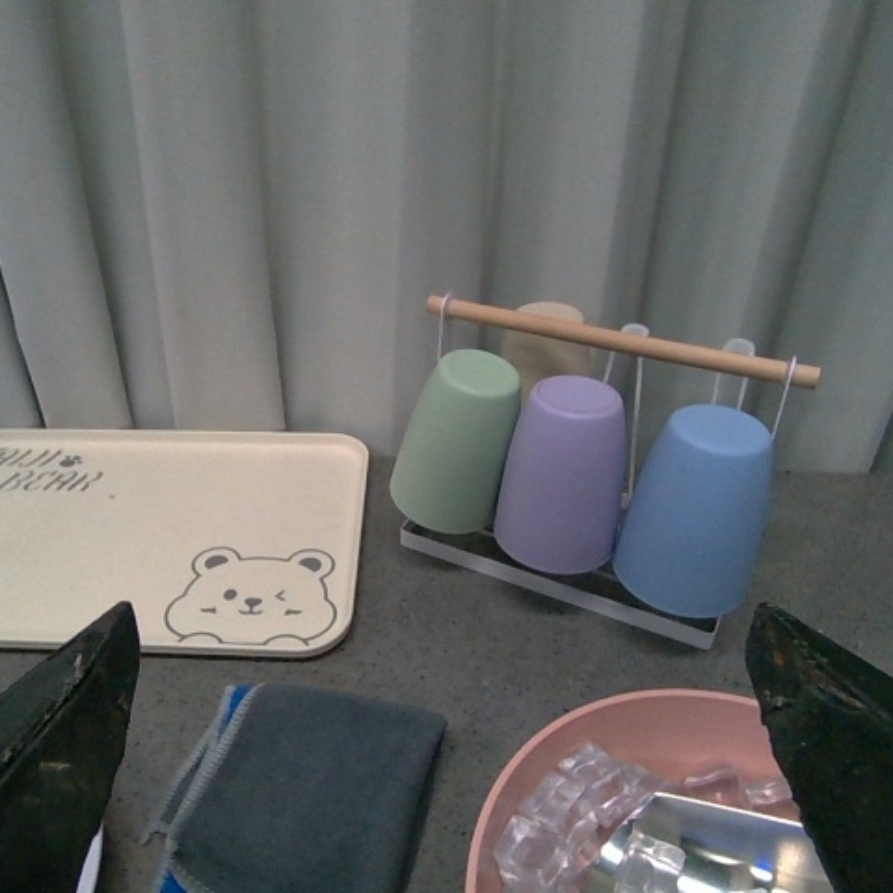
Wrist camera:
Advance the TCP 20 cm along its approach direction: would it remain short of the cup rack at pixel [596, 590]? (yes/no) yes
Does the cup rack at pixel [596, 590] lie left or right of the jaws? right
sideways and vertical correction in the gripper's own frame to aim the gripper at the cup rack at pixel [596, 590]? right: 14.5 cm; down: 25.9 cm
